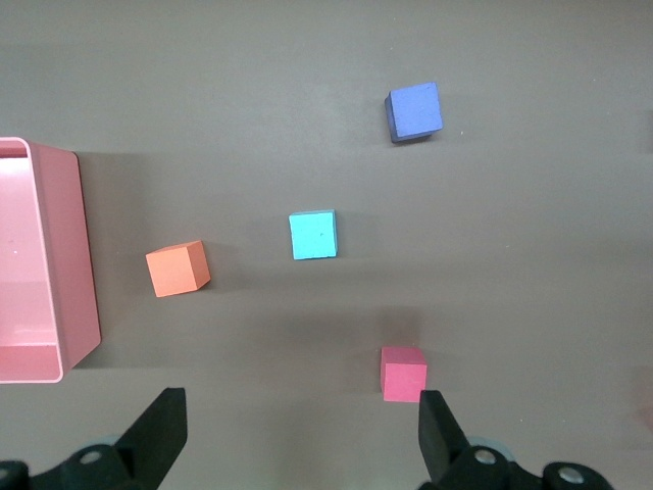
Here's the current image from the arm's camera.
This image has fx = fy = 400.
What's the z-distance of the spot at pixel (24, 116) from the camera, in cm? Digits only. 57.1
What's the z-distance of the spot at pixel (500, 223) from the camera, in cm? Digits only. 57.7
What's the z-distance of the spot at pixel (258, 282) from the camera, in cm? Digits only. 60.4
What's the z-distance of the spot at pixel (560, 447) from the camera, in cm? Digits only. 63.6
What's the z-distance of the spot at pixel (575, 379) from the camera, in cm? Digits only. 61.5
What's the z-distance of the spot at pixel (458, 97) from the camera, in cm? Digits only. 54.9
